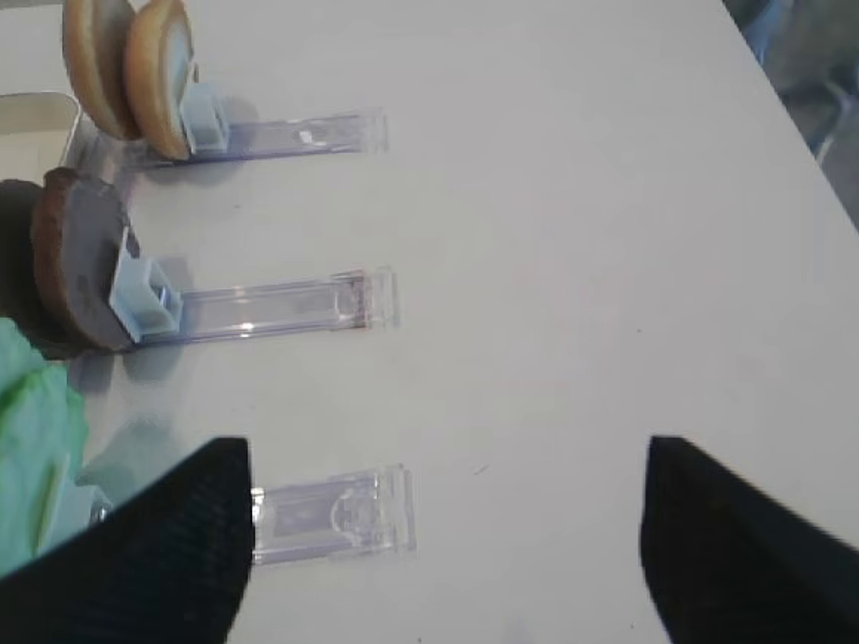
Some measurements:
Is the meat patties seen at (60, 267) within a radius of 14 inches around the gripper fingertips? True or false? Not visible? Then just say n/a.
True.

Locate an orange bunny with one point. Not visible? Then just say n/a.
n/a

